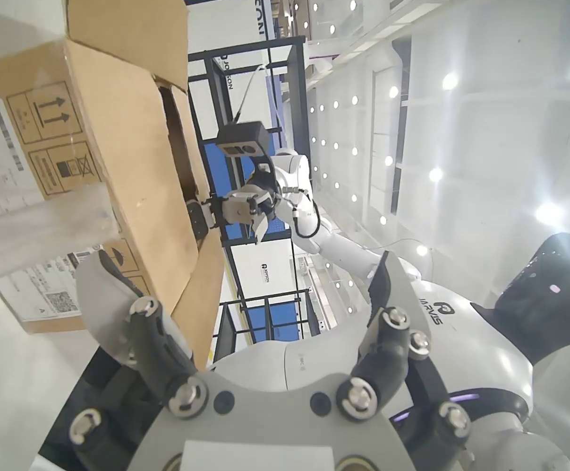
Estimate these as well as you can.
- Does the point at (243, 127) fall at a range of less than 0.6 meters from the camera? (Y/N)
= Y
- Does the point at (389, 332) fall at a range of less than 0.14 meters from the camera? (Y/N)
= Y
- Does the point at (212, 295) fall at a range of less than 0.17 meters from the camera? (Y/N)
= N
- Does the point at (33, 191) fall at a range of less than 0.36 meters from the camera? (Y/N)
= Y
